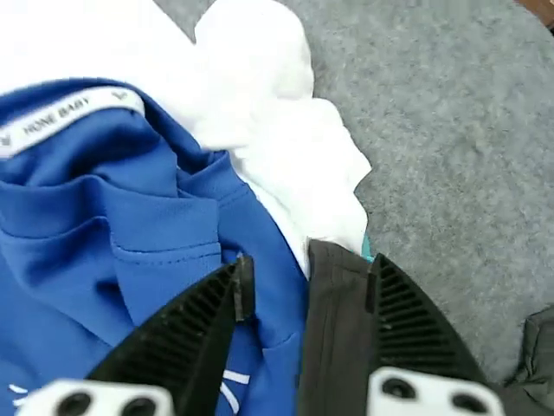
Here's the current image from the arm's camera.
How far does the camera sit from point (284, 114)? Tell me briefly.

Around 255 mm.

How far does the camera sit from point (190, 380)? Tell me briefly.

Around 82 mm.

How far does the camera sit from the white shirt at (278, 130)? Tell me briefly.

Around 251 mm.

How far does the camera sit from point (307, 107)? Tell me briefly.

Around 259 mm.

